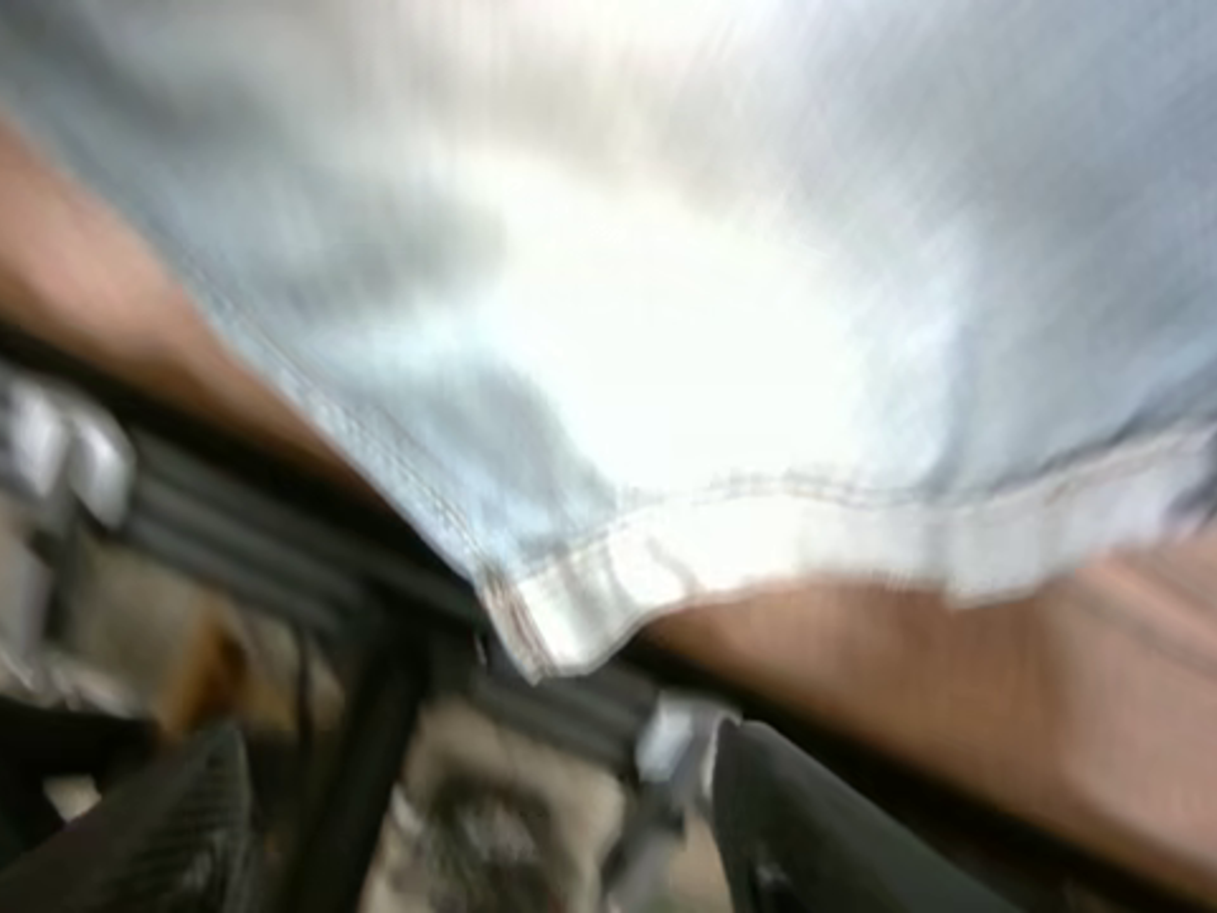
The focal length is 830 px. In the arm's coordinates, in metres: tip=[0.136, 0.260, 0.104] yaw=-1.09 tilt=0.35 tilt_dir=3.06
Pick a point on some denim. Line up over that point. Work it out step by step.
Denim: pixel (756, 292)
Going straight down, the gripper lands at: (606, 265)
Error right in the image ~ 0.033 m
Error up in the image ~ -0.002 m
Image right, in the arm's axes = (cos(yaw), sin(yaw)) = (cos(-1.09), sin(-1.09)) = (0.462, -0.887)
Image up, in the arm's axes = (-sin(yaw), cos(yaw)) = (0.887, 0.462)
Move = error right * image right + error up * image up = 0.033 * (0.462, -0.887) + (-0.002) * (0.887, 0.462) = (0.013, -0.030) m
Goal = tip + move = (0.136, 0.260) + (0.013, -0.030) = (0.149, 0.230) m
Length of the move = sqrt(0.013**2 + (-0.030)**2) = 0.033 m
Lined up to begin with (within 0.02 m)? 0.033 >= 0.02, so no
